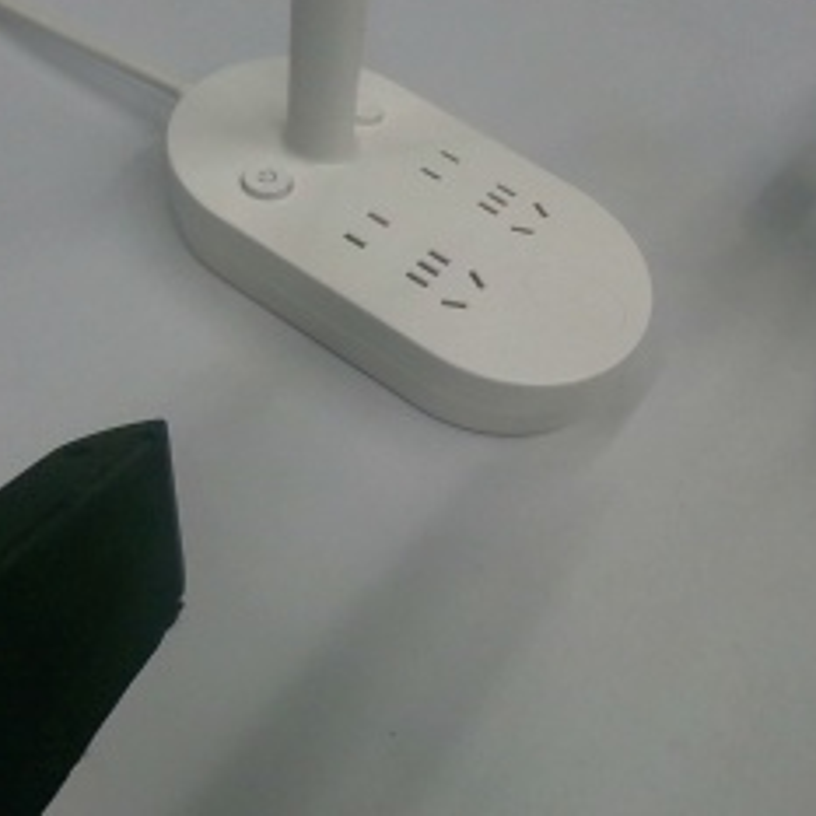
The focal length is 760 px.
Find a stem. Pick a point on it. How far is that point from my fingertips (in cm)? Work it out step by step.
Where the fingertips would meet: at (534, 446), depth ≈ 11.4 cm
Stem: at (323, 64), depth ≈ 23.0 cm
Ahead = object depth - fingertip depth = 23.0 - 11.4 = 11.6 cm
Right of the fingertips ≈ -5.4 cm
Down from the fingertips ≈ -10.8 cm
Total distance = √(ahead² + right² + down²) = √(11.6² + (-5.4)² + (-10.8)²) = 16.7 cm
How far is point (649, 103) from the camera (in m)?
0.371
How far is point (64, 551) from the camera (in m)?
0.068
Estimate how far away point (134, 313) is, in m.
0.246
